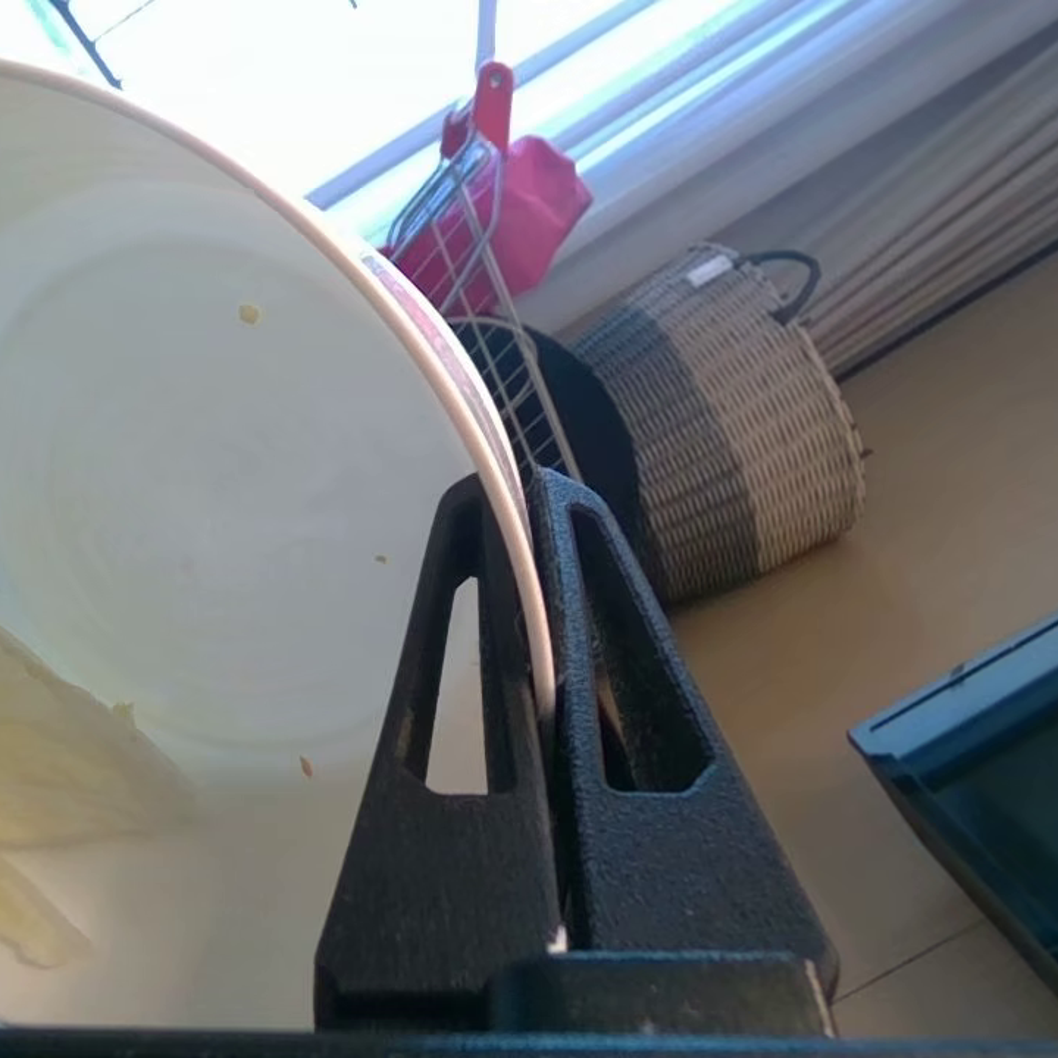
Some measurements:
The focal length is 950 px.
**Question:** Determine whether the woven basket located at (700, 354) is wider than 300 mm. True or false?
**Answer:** false

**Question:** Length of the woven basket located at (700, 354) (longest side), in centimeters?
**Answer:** around 39.6 cm

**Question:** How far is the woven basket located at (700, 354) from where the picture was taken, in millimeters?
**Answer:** around 1104 mm

